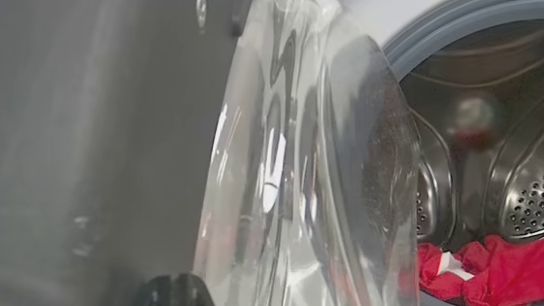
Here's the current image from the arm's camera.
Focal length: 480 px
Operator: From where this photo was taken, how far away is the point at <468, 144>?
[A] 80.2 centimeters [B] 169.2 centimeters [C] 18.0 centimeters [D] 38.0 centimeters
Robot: [A] 80.2 centimeters
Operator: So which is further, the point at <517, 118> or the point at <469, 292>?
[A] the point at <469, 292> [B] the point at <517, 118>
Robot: [B] the point at <517, 118>
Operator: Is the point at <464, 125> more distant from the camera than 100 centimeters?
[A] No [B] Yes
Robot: [A] No
